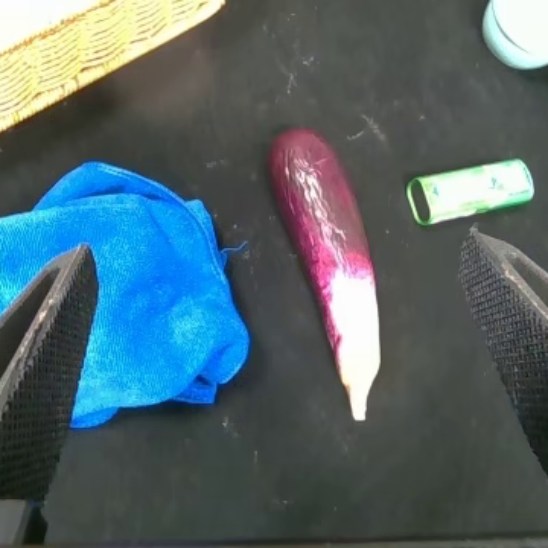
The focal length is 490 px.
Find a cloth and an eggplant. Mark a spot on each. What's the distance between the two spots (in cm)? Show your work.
Cloth: at (152, 302), depth: about 24.5 cm
Eggplant: at (328, 250), depth: about 27.5 cm
Difference across the image: about 9.6 cm
Depth difference = 27.5 - 24.5 = 3.0 cm
Straight-line distance = sqrt(difference across the image^2 + depth difference^2) = sqrt(9.6^2 + 3.0^2) = 10.1 cm
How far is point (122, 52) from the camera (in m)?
0.305
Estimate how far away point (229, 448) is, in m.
0.270
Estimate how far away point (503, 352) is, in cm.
10.3
